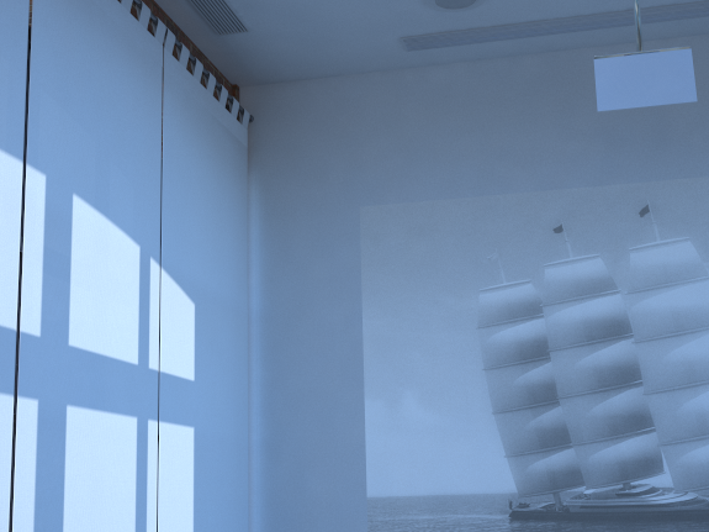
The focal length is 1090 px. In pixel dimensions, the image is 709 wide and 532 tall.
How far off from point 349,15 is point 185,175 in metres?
1.32

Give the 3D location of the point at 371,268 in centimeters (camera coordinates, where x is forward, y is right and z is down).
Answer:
(682, 11, 2)

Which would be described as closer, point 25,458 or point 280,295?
point 25,458

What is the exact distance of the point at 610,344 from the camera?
20.9 ft

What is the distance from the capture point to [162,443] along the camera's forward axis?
5.42 m

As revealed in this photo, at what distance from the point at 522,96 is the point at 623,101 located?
5.05 feet

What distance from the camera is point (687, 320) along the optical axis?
20.7 ft

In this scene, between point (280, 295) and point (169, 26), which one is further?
point (280, 295)

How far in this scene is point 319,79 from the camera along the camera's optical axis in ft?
23.5

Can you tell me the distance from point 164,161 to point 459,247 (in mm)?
1959

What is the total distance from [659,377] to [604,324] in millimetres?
433

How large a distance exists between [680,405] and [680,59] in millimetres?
2019

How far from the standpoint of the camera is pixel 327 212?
696 centimetres

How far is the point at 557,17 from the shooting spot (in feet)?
20.9

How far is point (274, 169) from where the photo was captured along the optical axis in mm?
7110

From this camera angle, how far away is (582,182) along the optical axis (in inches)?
261

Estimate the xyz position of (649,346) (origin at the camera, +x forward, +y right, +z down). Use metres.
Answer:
(6.33, 1.71, 0.47)

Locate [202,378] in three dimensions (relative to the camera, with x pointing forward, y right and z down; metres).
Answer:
(6.03, -0.84, 0.62)

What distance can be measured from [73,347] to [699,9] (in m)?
4.00

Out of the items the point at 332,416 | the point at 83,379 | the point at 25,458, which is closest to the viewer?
the point at 25,458

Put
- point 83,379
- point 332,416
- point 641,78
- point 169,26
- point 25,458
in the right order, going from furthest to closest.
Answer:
point 332,416, point 169,26, point 641,78, point 83,379, point 25,458

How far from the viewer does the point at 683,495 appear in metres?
6.11

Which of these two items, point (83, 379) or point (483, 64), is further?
point (483, 64)
